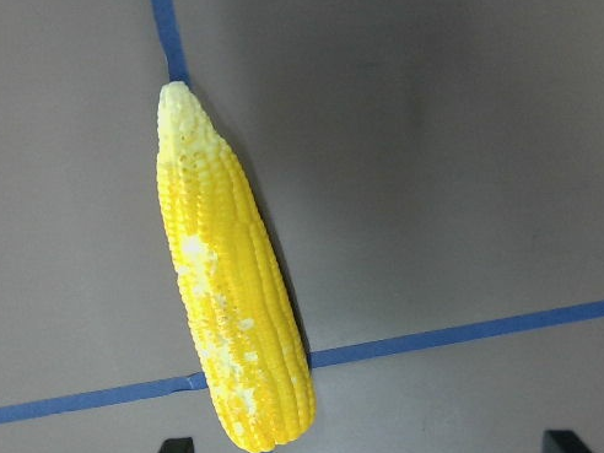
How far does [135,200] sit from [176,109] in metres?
0.062

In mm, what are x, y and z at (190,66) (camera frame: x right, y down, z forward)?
(-55, -79, 287)

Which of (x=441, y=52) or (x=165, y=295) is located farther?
(x=165, y=295)

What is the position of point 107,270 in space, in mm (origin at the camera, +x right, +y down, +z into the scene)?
(-105, 24, 309)

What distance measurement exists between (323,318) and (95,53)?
180mm

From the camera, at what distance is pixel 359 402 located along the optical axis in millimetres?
328

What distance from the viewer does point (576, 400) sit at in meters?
0.331

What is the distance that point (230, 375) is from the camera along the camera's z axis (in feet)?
0.898

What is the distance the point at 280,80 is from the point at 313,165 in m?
0.046

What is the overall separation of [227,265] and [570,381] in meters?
0.215

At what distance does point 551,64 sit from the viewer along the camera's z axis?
29.0cm

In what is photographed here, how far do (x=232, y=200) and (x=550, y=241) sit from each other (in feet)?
0.577

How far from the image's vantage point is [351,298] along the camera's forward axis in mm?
315

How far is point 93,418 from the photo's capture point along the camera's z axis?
32.7 cm

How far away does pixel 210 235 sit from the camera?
262 mm

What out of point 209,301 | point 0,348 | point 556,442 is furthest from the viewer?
point 0,348

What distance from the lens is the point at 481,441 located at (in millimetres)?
335

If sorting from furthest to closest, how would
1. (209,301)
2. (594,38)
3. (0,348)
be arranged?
(0,348), (594,38), (209,301)

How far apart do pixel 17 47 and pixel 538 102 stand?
26.2 cm

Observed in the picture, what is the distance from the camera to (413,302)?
31.6cm

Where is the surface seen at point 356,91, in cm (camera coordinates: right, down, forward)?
(2.8, -6.9, 29.1)

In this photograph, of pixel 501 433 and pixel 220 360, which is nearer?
pixel 220 360
